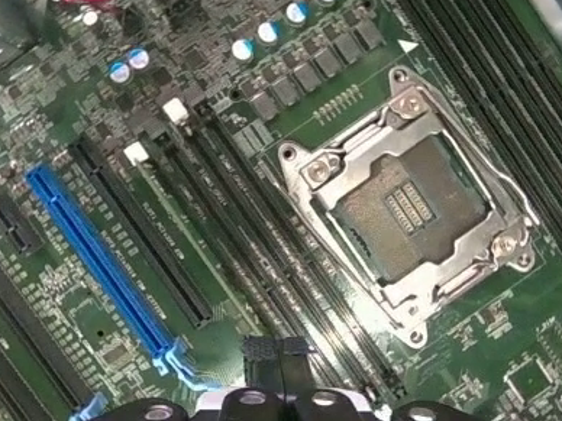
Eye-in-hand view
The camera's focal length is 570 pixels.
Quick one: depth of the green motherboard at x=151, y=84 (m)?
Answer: In camera coordinates, the green motherboard at x=151, y=84 has a depth of 0.23 meters.
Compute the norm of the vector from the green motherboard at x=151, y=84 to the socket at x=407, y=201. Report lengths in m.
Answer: The direct distance between the green motherboard at x=151, y=84 and the socket at x=407, y=201 works out to 0.12 meters.
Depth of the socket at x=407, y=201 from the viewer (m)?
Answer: The socket at x=407, y=201 lies at roughly 0.24 meters from the camera.
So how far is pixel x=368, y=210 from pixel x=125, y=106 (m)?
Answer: Pixel x=368, y=210 and pixel x=125, y=106 are 0.11 meters apart.
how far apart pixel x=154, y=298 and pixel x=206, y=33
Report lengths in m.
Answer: Pixel x=154, y=298 and pixel x=206, y=33 sit about 0.11 meters from each other.
